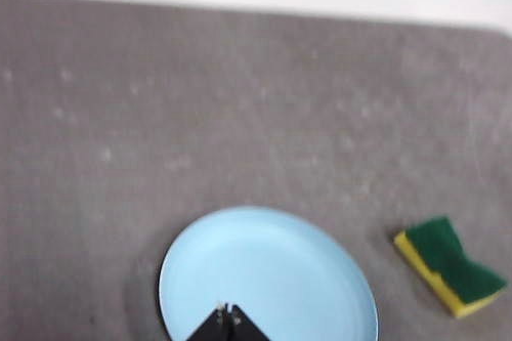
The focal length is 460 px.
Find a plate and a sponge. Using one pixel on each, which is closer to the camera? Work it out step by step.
Plate: at (268, 297), depth ≈ 43.5 cm
Sponge: at (451, 266), depth ≈ 47.9 cm
Comparison: 43.5 < 47.9
Closer to the camera: plate
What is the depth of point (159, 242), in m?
0.450
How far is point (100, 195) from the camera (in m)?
0.467
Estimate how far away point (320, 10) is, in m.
0.848
